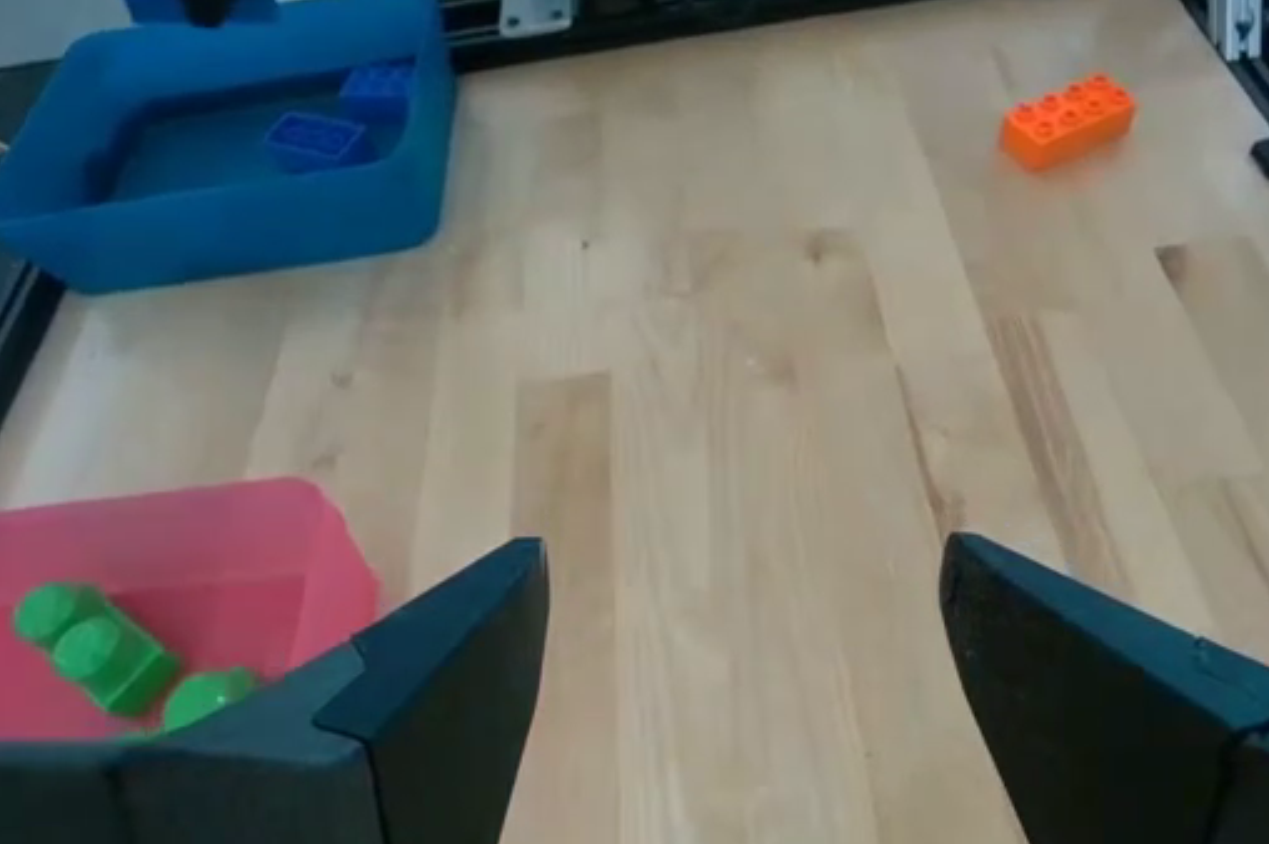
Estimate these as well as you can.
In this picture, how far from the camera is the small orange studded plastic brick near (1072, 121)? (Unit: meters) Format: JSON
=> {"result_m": 0.438}
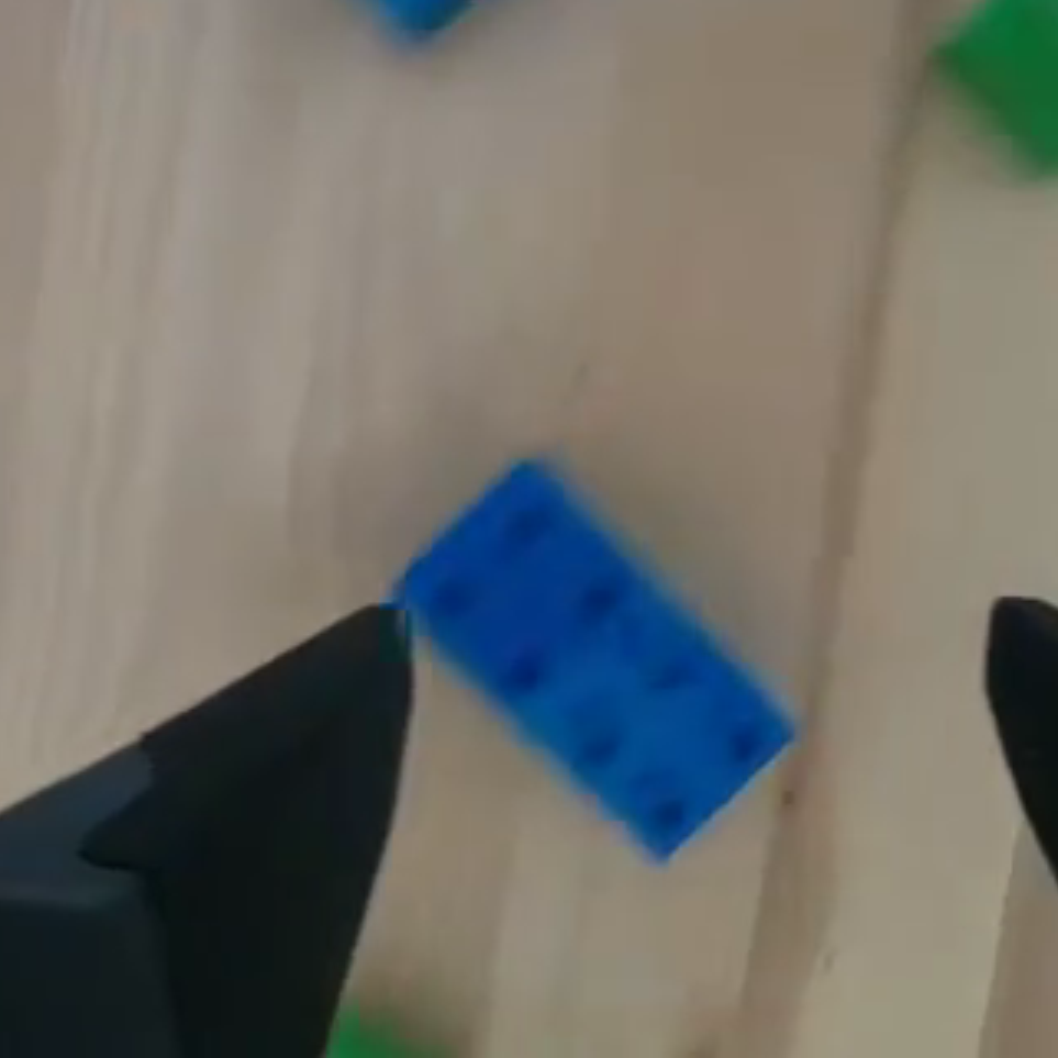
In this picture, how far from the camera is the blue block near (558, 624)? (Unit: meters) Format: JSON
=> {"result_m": 0.172}
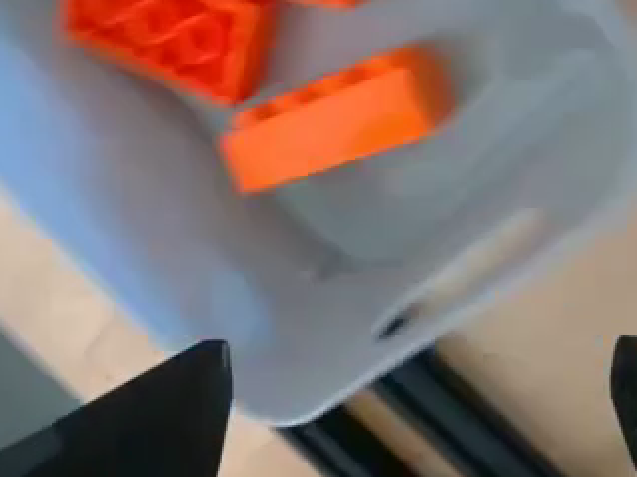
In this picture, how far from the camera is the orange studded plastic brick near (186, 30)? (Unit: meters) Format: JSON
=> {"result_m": 0.193}
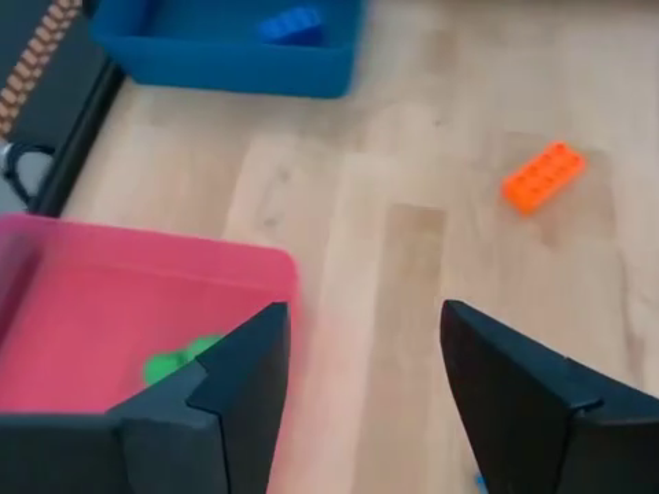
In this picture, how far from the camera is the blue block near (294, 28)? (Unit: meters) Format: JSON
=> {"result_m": 0.444}
